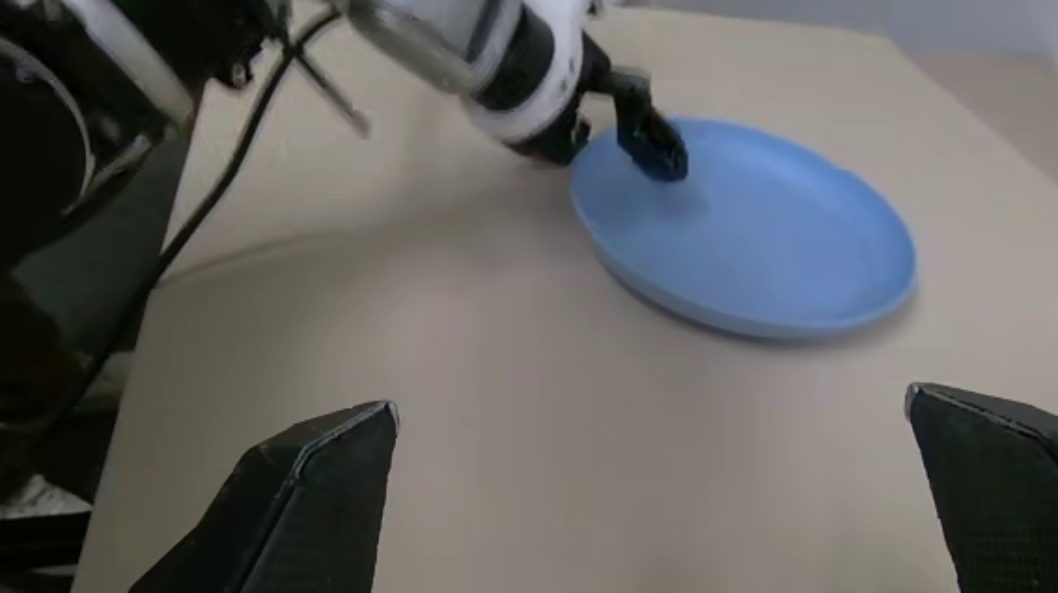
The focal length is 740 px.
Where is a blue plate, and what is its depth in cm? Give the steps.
Pixel: (771, 243)
Endpoints: (574, 175), (911, 287)
Size in pixels = sqrt((911 - 574)^2 + (287 - 175)^2) = 355 px
Real size ≈ 18.4 cm
Depth = focal length * real size / size in pixels = 740 * 18.4 / 355 = 38.4 cm
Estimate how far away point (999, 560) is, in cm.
8.1
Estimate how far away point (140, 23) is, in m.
0.212
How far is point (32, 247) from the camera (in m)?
0.228
